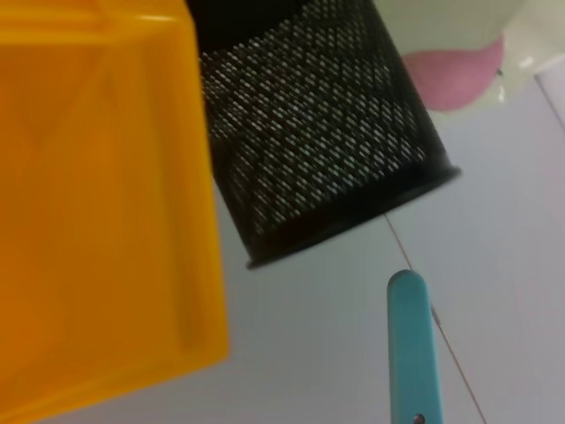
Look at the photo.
(1) Camera distance of the point at (539, 314)?
Solution: about 54.6 cm
(2) Does the camera see the point at (461, 384) from a shorter distance than the point at (272, 158)?
Solution: nope
(3) The point at (272, 158) is how far from the point at (290, 280)?
Solution: about 23.5 cm
(4) Let me know the depth of the point at (290, 280).
Solution: about 39.1 cm
(5) Where along the depth axis is the point at (310, 337), counting from the camera?
Solution: about 38.4 cm
(6) For this image, determine the depth of the point at (162, 46).
Solution: about 9.9 cm
